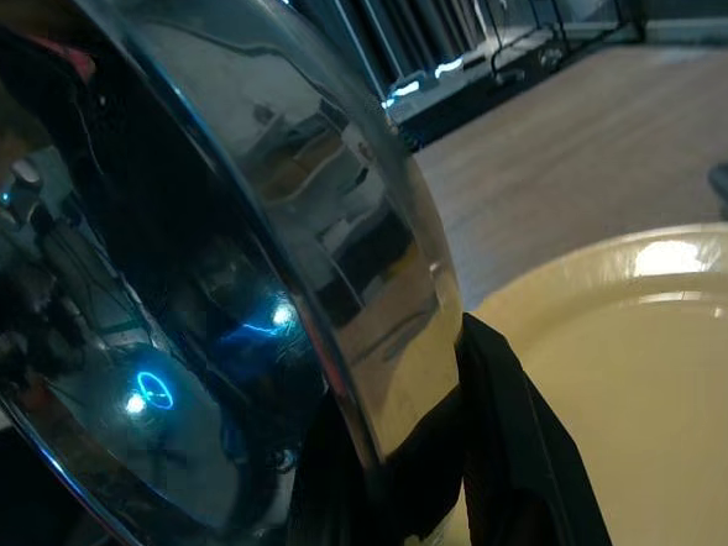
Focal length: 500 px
Please report the distance between the lens and point (46, 441).

Approximately 16.7 cm.

Please report the distance between the lens and point (487, 243).

Approximately 35.8 cm.

Please report the distance between the lens and point (108, 289).

Approximately 14.8 cm.

Please report the distance between the lens and point (8, 361).

Approximately 16.7 cm.

